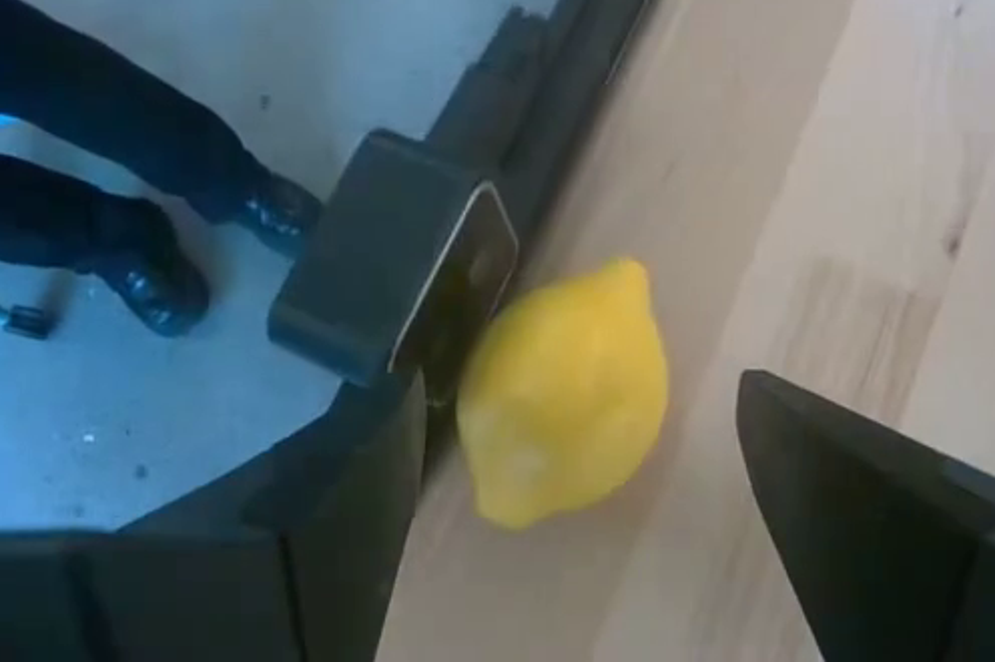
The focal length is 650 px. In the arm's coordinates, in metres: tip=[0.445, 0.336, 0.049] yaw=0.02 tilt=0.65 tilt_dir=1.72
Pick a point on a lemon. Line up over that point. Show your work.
Lemon: at (562, 392)
Where the gripper would land: (591, 423)
Error right in the picture ≈ -0.005 m
Error up in the picture ≈ 0.006 m
Picture right, in the arm's axes = (cos(yaw), sin(yaw)) = (cos(0.02), sin(0.02)) = (1.000, 0.020)
Picture up, in the arm's axes = (-sin(yaw), cos(yaw)) = (-0.020, 1.000)
Move = error right × picture right + error up × picture up = -0.005 × (1.000, 0.020) + 0.006 × (-0.020, 1.000) = (-0.005, 0.006) m
Goal = tip + move = (0.445, 0.336) + (-0.005, 0.006) = (0.440, 0.342) m
Distance to move = √((-0.005)² + 0.006²) = 0.008 m
Lined up before moving (within 0.02 m)? 0.008 < 0.02, so yes
